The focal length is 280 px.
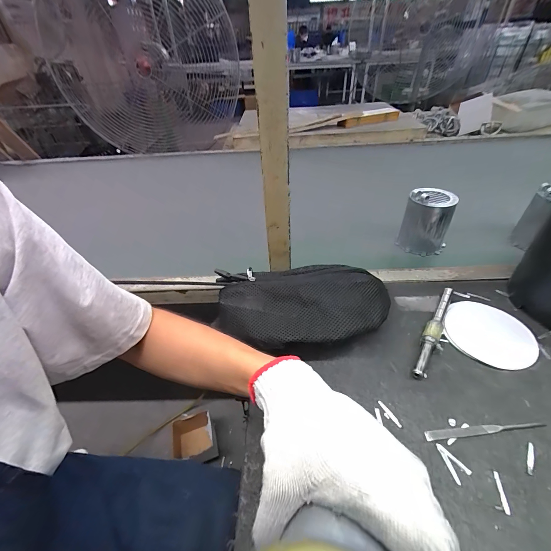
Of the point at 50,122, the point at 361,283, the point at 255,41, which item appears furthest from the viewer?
the point at 50,122

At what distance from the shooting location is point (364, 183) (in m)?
1.394

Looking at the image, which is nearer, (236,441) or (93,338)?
(93,338)

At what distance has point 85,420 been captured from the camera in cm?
104.6

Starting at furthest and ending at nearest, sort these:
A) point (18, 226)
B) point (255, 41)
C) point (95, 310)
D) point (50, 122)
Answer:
point (50, 122) > point (255, 41) > point (95, 310) > point (18, 226)

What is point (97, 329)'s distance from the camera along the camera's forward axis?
0.902ft

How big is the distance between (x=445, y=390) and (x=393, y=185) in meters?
1.242

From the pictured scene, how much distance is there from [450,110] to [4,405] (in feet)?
5.615

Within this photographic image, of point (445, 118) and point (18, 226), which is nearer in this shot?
point (18, 226)

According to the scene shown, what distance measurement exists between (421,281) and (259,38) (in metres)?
0.455

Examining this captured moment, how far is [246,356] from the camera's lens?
27.1 centimetres

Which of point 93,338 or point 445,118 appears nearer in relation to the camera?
point 93,338

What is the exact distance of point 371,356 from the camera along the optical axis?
40.1 centimetres

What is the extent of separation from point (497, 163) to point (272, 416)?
148.1 centimetres

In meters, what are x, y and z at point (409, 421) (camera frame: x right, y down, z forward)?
(0.163, 0.178, 0.338)

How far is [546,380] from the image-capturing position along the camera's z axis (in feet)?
1.192

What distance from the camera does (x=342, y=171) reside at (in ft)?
4.427

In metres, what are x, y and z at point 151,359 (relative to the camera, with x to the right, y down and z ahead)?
(-0.143, 0.098, 0.320)

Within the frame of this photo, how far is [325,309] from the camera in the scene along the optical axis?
399 mm

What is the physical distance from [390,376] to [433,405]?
0.057 metres

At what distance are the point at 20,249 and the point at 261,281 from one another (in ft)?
0.939

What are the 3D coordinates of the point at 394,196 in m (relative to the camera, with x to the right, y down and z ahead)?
(0.623, -0.414, 1.451)

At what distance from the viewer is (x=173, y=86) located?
1.220 m
